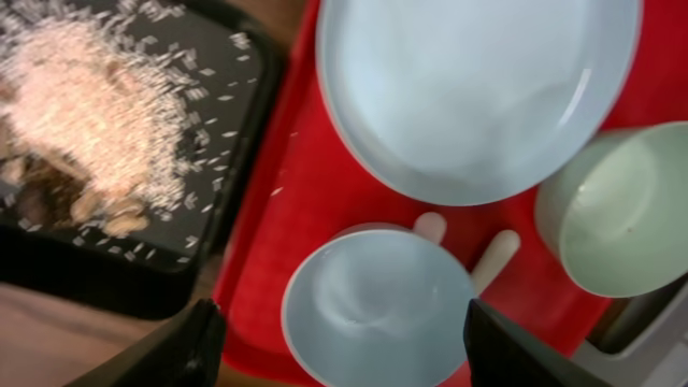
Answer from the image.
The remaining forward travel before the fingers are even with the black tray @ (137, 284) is 11.0 cm.
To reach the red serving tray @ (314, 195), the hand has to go left.
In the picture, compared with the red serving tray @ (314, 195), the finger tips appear lower.
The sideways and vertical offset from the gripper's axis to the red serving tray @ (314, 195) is 2.0 cm left and 3.2 cm down.
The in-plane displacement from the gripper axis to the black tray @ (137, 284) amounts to 13.8 cm left and 8.3 cm down.
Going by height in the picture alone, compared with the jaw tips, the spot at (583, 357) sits lower.
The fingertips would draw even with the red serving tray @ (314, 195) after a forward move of 14.1 cm.
